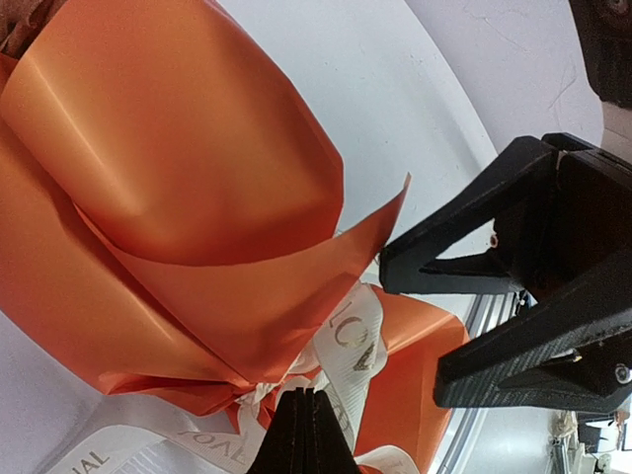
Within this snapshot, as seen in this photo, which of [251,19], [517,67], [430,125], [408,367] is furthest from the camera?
[517,67]

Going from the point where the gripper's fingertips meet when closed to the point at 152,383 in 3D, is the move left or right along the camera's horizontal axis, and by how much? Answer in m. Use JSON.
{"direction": "left", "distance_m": 0.054}

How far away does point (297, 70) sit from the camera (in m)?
0.275

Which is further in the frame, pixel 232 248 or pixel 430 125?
pixel 430 125

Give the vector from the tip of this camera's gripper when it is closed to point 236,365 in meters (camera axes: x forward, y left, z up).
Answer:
(0.008, 0.023, 0.008)

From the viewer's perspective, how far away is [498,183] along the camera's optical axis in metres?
0.097

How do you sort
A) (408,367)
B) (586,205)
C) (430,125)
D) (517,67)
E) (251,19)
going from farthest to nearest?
1. (517,67)
2. (430,125)
3. (251,19)
4. (408,367)
5. (586,205)

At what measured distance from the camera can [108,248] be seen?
70 millimetres

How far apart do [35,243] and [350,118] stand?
0.279 m

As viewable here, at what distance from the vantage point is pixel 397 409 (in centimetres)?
17.4

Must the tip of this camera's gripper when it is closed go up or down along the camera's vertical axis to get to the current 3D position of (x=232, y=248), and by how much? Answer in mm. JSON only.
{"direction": "up", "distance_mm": 47}

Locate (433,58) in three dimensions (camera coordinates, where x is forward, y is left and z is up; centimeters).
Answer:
(49.4, -21.4, 29.3)

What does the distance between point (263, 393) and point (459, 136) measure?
47.2cm

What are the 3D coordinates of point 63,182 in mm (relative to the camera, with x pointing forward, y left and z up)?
(61, 54, 11)

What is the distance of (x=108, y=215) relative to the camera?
68 millimetres

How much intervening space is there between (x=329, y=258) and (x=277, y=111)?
0.054 meters

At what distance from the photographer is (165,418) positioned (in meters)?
0.126

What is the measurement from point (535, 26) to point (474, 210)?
0.600m

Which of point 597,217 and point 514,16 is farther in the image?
point 514,16

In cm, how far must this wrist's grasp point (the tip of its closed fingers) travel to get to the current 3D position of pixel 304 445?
3.0

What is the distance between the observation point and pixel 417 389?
0.579ft

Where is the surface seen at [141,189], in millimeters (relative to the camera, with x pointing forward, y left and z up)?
(73, 39, 10)

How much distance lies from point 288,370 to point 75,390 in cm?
11.2

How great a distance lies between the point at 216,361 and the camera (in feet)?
0.331

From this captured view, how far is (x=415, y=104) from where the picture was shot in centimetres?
39.6

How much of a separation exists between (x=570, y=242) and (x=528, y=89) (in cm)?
57.5

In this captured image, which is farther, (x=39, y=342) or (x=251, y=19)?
(x=251, y=19)
